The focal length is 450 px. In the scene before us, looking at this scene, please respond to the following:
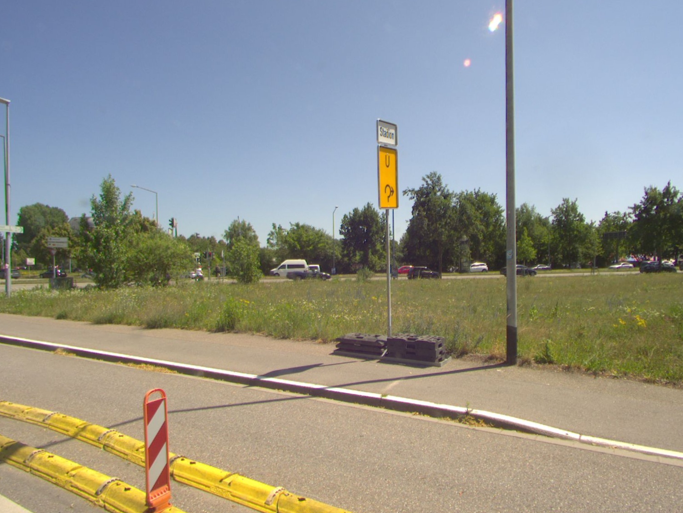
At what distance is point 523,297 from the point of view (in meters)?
19.1

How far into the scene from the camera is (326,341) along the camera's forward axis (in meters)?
8.24

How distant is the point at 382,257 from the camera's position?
79.0m

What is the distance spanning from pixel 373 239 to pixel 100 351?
61653 mm

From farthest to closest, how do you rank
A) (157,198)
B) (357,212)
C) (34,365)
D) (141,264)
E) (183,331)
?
(357,212) > (157,198) > (141,264) > (183,331) > (34,365)

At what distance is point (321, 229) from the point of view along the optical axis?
6919cm

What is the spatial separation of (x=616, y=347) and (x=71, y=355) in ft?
31.3

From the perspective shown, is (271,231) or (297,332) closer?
(297,332)

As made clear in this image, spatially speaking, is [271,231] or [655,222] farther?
[271,231]

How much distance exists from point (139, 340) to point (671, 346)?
9430 millimetres

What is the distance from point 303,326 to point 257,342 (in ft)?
3.15

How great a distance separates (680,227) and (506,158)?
5685cm

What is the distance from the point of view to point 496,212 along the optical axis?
72756 millimetres

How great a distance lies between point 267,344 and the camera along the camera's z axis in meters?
8.30

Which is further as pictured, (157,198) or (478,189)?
(478,189)

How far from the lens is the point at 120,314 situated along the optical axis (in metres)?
12.3

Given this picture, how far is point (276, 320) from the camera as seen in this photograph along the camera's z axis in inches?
380

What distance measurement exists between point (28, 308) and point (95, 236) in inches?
398

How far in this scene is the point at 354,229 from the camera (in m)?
72.1

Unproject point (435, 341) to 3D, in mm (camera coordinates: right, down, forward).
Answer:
(1378, 1202, 6488)

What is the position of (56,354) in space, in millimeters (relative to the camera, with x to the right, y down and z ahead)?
(-5292, 1759, 8519)

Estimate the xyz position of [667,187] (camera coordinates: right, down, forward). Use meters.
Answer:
(38.12, -7.74, 51.02)

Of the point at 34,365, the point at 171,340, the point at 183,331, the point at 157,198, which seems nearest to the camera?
the point at 34,365
